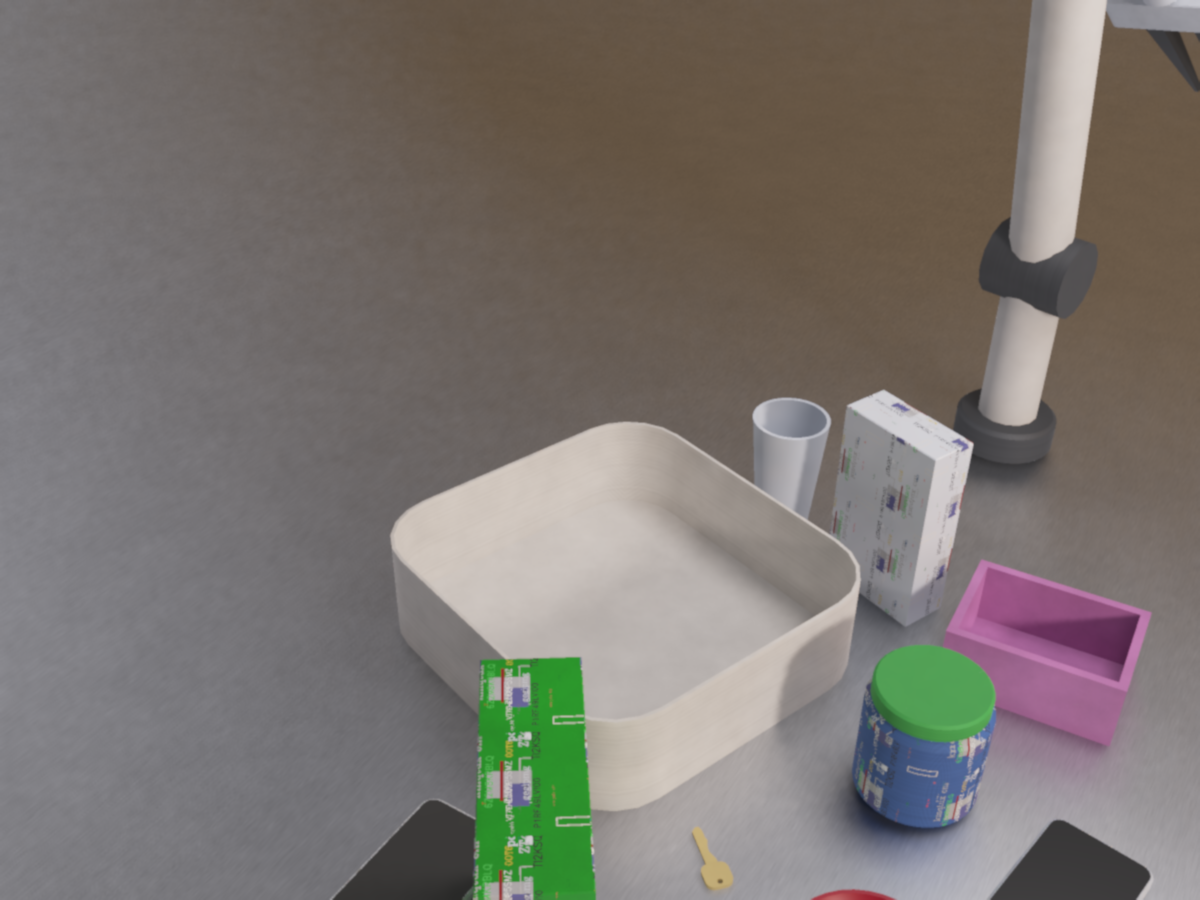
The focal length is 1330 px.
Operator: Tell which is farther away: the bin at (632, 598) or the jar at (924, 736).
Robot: The bin
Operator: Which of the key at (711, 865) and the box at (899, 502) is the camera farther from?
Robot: The box
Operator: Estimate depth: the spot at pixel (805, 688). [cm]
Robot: 102.0 cm
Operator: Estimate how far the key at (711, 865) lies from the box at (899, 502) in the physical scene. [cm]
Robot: 33.1 cm
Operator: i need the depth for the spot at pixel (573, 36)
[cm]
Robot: 242.6 cm
